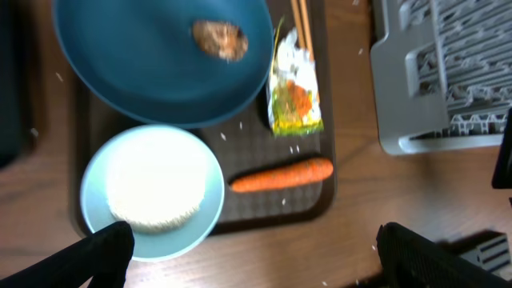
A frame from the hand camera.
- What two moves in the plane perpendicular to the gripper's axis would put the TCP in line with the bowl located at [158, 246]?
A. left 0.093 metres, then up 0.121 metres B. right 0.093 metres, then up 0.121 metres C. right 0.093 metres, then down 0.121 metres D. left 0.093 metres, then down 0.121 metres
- D
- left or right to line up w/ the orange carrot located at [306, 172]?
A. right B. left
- A
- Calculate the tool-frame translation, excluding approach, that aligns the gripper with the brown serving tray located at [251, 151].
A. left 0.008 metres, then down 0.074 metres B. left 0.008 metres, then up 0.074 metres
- A
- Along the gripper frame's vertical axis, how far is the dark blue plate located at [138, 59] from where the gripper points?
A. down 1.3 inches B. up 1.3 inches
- B
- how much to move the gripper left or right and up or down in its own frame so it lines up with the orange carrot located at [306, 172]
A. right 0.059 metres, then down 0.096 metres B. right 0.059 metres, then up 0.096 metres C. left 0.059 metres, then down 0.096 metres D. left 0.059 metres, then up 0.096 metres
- A
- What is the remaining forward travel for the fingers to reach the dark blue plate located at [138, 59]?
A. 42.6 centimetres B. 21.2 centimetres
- B
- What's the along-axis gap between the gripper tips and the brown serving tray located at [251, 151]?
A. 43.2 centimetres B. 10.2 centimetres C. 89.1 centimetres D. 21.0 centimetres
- D
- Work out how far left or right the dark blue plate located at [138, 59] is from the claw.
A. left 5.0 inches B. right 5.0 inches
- A
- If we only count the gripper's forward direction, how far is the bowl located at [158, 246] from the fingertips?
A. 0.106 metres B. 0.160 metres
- A
